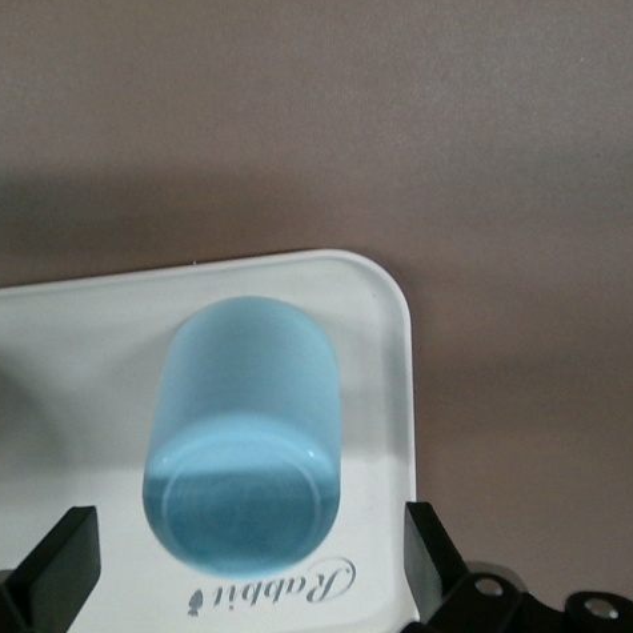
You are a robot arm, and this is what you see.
**Give the lateral move that would center the gripper on the tray seen at (40, 373).**
93 mm left

**Report the horizontal and vertical correction that brings the gripper in line with the light blue cup seen at (245, 447).**
0 mm left, 31 mm up

**Does the TCP fall short of the tray seen at (40, 373) after 100 mm along its heading?**
nope

